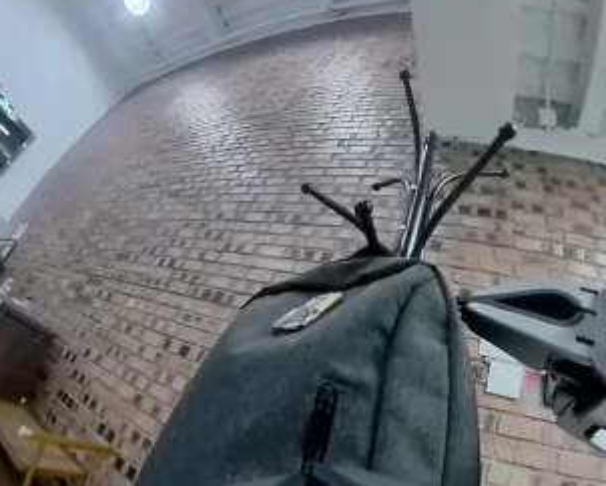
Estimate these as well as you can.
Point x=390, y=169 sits 130.4 centimetres from the camera.
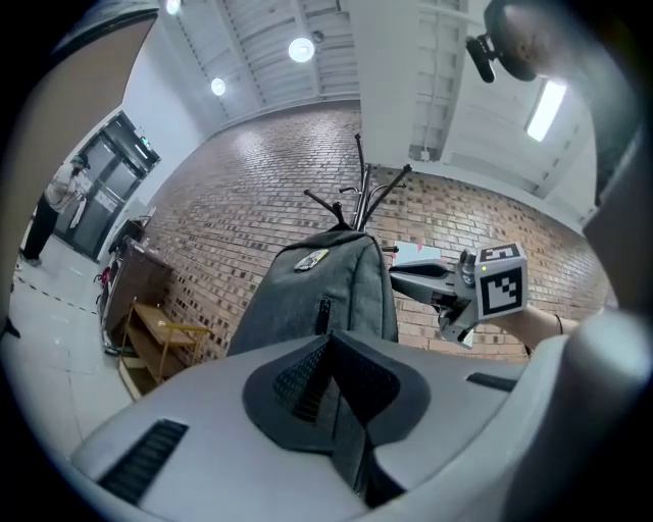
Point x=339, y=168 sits 130.2 centimetres from the camera.
